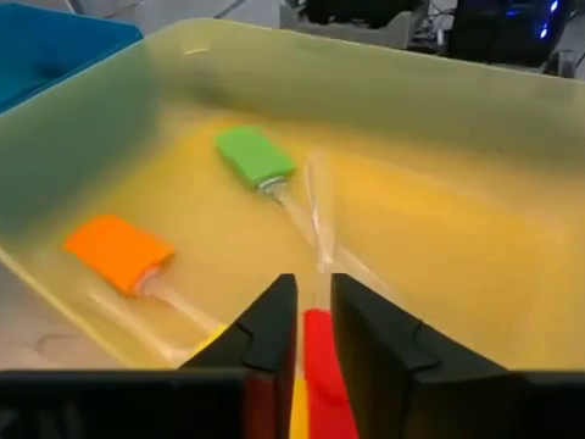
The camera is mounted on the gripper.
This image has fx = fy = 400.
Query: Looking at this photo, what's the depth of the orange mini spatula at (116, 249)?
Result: 202 mm.
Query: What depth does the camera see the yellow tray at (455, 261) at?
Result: 190 mm.
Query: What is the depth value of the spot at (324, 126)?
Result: 255 mm.
